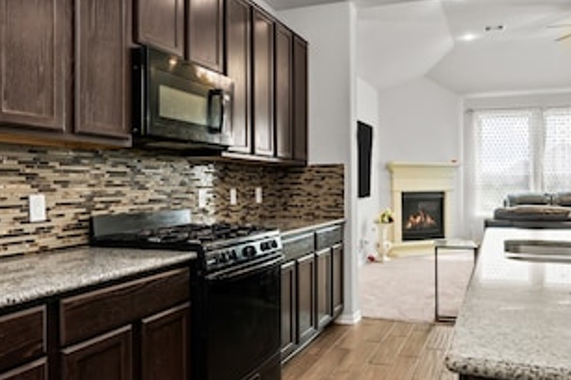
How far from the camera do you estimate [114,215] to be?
98.4 inches

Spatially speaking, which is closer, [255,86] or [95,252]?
[95,252]

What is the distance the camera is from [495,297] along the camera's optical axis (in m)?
1.23

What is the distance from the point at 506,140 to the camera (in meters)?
8.13

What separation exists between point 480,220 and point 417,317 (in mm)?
4669

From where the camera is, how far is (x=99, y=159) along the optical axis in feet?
8.14

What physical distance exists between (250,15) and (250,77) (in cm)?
40

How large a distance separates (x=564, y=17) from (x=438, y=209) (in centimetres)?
360

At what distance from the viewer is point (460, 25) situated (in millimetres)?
5785

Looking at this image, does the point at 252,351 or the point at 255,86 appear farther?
the point at 255,86

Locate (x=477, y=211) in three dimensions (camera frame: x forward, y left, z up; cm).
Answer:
(824, -338, -37)

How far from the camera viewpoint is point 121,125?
83.8 inches

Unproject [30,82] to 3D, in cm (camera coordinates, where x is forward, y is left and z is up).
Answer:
(175, 88, 38)

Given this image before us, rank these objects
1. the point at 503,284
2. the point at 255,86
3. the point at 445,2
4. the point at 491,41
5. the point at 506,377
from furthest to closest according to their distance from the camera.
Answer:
1. the point at 491,41
2. the point at 445,2
3. the point at 255,86
4. the point at 503,284
5. the point at 506,377

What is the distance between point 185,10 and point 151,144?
725 mm

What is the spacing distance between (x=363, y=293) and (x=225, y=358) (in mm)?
3143

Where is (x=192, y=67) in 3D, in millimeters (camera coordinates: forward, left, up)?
(2485, 460, 620)

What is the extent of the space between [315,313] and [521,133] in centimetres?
632

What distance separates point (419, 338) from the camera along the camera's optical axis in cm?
357

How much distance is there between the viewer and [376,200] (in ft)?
25.0

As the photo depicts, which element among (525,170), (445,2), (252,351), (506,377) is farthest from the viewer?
(525,170)

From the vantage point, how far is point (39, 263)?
1.89 m

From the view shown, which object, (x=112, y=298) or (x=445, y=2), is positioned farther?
(x=445, y=2)
